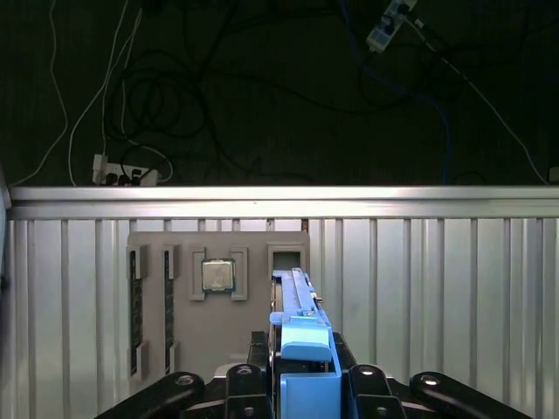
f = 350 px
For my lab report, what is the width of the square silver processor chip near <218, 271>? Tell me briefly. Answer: Around 34 millimeters, I'd say.
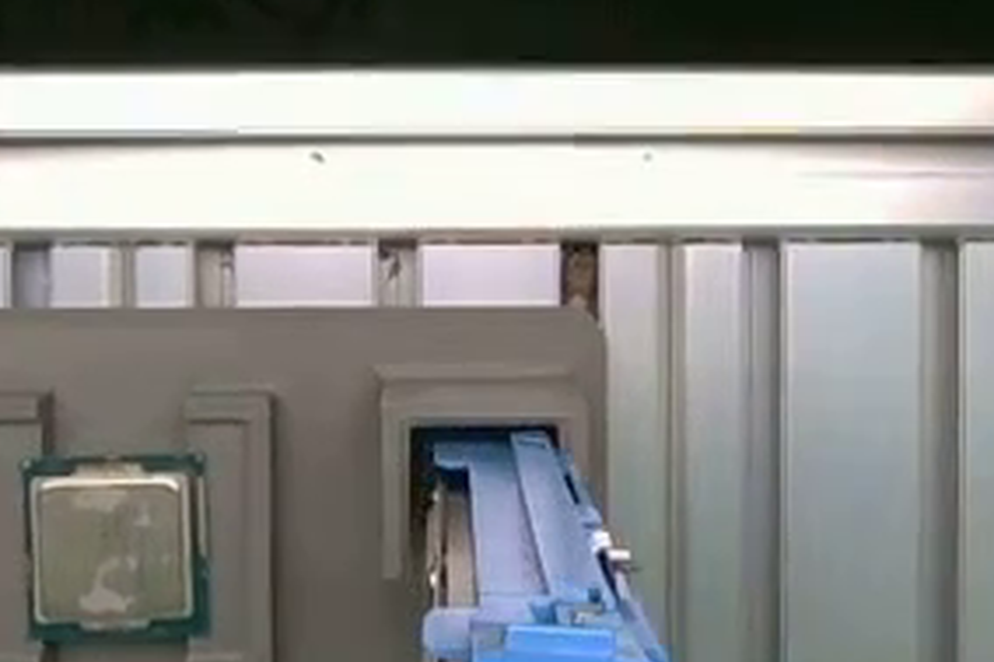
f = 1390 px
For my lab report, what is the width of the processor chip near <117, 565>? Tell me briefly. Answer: Around 34 millimeters, I'd say.
